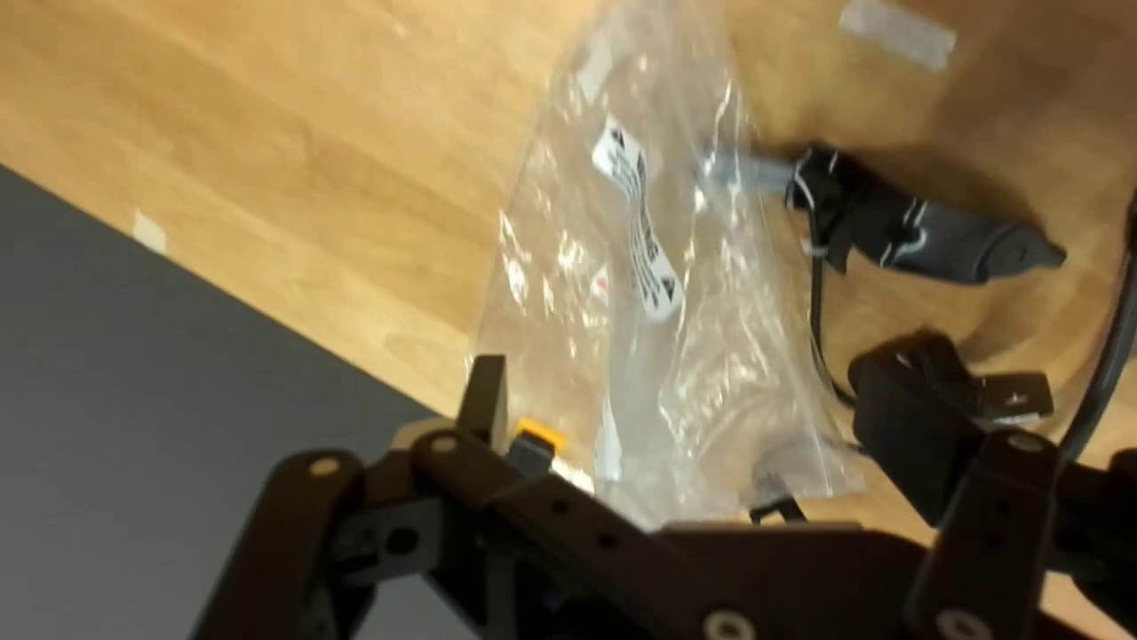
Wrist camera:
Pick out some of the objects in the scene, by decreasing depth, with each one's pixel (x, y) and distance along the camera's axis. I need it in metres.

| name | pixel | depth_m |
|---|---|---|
| clear plastic bag | [643, 309] | 0.328 |
| black cable | [844, 396] | 0.319 |
| black handled tool | [852, 206] | 0.269 |

